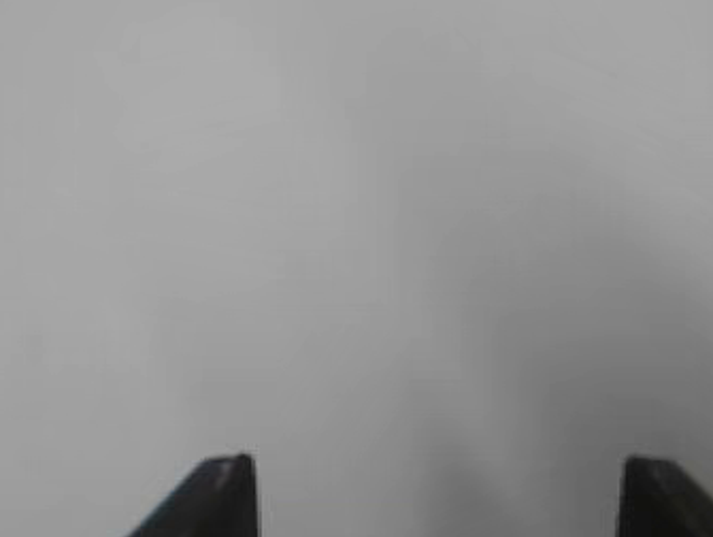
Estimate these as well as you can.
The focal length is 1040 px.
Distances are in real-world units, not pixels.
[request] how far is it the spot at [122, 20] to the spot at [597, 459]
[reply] Around 16.9 centimeters, point to point.
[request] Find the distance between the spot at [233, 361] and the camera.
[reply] Estimated at 23.8 centimeters.
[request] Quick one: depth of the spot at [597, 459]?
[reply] I'd estimate 19.8 centimeters.
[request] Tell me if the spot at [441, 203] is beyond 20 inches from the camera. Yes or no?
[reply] no
